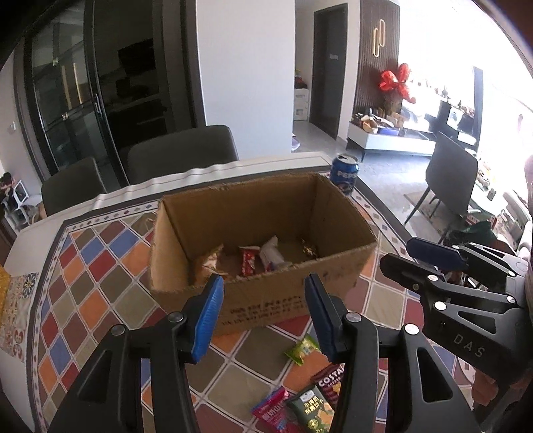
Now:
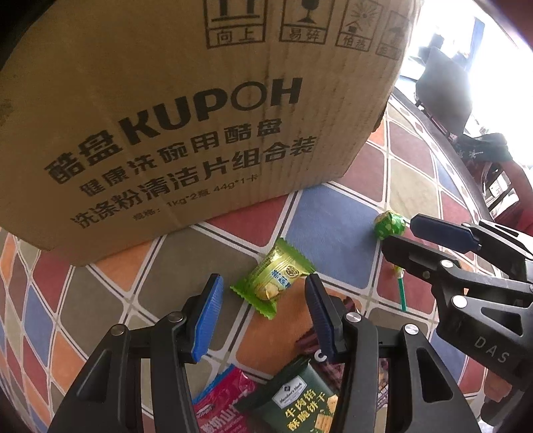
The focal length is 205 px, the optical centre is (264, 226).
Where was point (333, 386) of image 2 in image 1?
[327, 398]
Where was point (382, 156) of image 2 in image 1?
[368, 284]
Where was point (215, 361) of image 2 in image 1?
[272, 385]
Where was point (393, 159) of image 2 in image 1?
[375, 284]
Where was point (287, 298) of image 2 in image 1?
[308, 359]
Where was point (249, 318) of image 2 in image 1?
[291, 366]
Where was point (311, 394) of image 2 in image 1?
[316, 398]
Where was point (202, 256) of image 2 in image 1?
[270, 340]
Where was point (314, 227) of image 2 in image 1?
hidden
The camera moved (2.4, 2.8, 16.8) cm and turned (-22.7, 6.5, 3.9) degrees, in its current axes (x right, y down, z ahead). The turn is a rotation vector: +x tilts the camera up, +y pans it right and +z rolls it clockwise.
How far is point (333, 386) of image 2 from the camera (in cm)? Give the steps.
Match in image 1: (327, 398)
Lens distortion: too large to triangulate
Depth ≈ 9.0 cm
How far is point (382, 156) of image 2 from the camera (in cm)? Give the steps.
Match in image 1: (368, 284)
Lens distortion: too large to triangulate
Depth ≈ 17.1 cm
